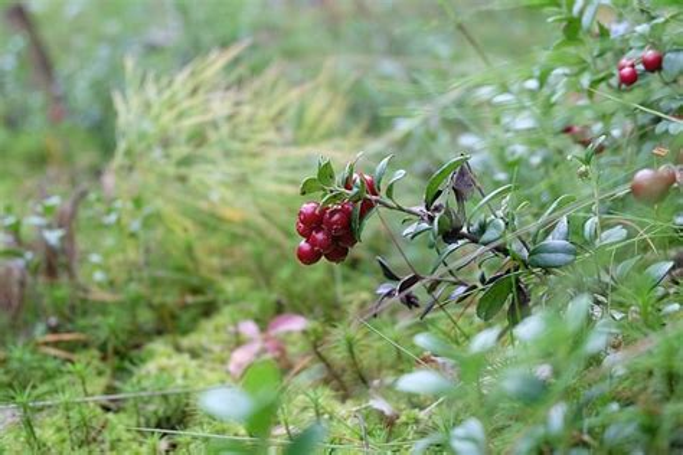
depth of the lingonberry plant at pixel column 444, row 235 36.2 centimetres or so.
Ignore everything else; how wide is the green leaf at pixel column 262, row 396? Approximately 0.8 centimetres.
Looking at this photo, what's the depth of the small oval leaf at pixel column 441, row 179? Estimated at 36.2 centimetres.
What is the distance between the camera and the green leaf at pixel column 262, row 396? Roughly 29.5 centimetres.
In the actual world, the green leaf at pixel column 262, row 396 is how far from the red berry cluster at pixel column 329, row 228? They're about 7.7 centimetres apart.
Need depth of the red berry cluster at pixel column 329, row 228 from the camera. About 36.0 centimetres from the camera.
